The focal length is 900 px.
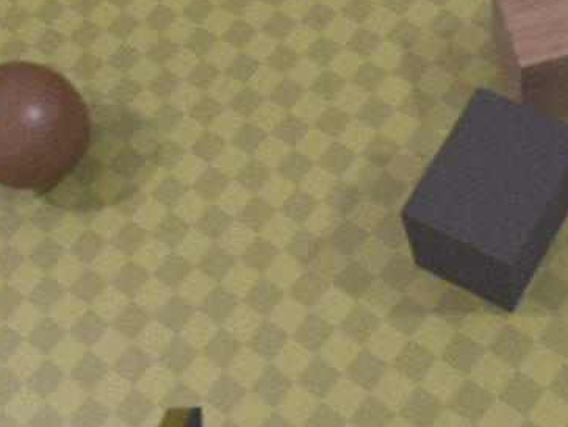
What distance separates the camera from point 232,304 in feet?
0.945

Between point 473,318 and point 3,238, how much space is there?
0.538 feet

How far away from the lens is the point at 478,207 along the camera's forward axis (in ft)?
0.781

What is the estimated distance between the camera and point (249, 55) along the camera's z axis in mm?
327

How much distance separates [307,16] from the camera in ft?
1.077

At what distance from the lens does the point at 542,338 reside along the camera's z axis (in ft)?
0.850

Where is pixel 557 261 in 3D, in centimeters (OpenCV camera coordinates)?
(8.4, 1.5, 26.8)

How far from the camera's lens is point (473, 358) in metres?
0.262

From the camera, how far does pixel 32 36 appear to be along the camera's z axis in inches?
13.96

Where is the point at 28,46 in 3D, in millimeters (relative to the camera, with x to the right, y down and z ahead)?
(-96, -63, 353)

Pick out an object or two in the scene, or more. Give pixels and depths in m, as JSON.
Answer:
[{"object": "ball", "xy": [22, 125], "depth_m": 0.289}, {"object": "block", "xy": [495, 197], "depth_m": 0.238}]

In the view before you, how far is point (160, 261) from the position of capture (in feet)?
0.986
